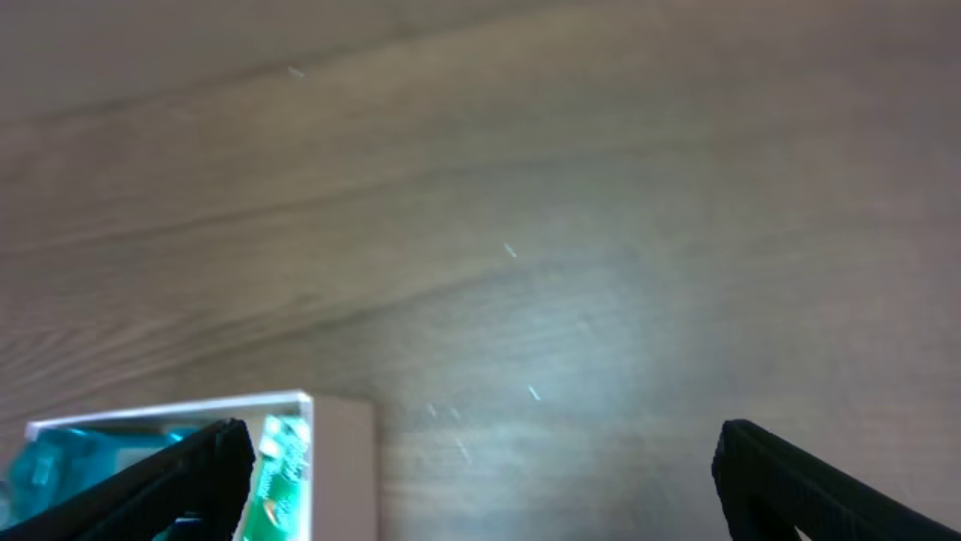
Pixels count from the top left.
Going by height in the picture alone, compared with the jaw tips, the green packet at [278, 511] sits lower.
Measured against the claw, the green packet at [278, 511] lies left.
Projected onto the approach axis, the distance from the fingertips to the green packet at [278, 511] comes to 15.7 cm.
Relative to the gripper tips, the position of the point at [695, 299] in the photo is higher.
